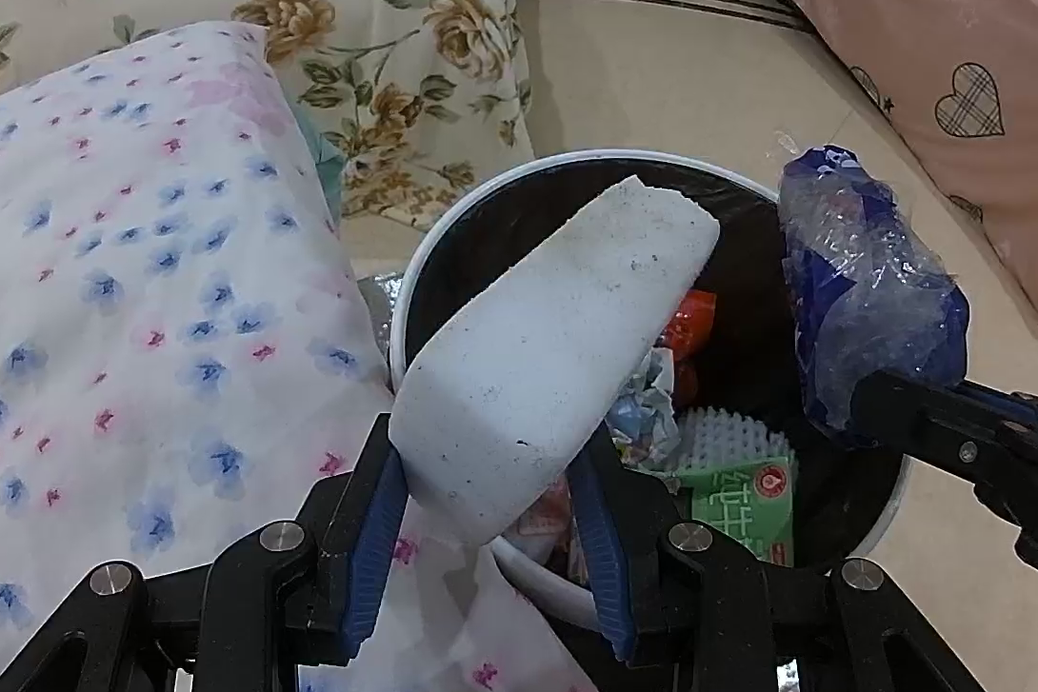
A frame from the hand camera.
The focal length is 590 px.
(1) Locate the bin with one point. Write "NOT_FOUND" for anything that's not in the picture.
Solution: [417, 273]
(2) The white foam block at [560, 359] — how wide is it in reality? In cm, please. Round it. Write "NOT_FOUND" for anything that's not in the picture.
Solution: 3cm.
